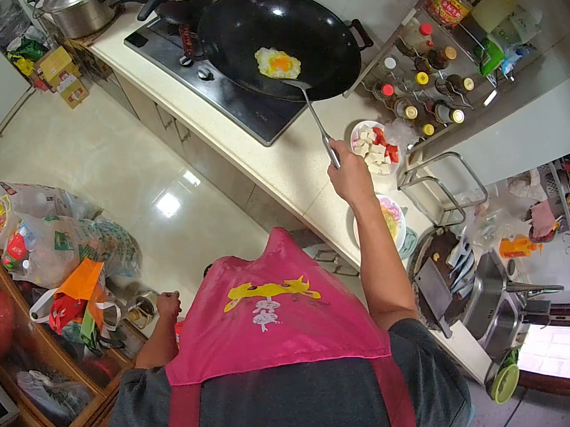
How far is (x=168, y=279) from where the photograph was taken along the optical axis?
1.357 meters

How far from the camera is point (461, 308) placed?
795 mm

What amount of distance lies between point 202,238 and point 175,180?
1.312 ft

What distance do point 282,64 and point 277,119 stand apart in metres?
0.180

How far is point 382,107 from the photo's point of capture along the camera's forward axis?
85.9cm

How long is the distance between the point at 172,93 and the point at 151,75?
0.389 ft

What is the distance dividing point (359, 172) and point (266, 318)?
0.297 m

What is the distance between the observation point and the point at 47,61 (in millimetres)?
946

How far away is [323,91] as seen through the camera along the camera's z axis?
723 millimetres

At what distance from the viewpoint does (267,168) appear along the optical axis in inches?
28.42

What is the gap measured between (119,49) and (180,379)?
103.9cm

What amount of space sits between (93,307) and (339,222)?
2.880 ft

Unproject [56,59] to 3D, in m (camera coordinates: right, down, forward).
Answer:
(-1.495, -1.036, 0.977)

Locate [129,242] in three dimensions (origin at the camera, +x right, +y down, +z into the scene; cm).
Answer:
(-84.1, 17.1, 123.1)

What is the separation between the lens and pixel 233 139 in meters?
0.714

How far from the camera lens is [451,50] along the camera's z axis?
0.412 metres

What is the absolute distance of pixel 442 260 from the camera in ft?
2.548

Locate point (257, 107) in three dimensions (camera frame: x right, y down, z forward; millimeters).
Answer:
(-77, -320, 732)
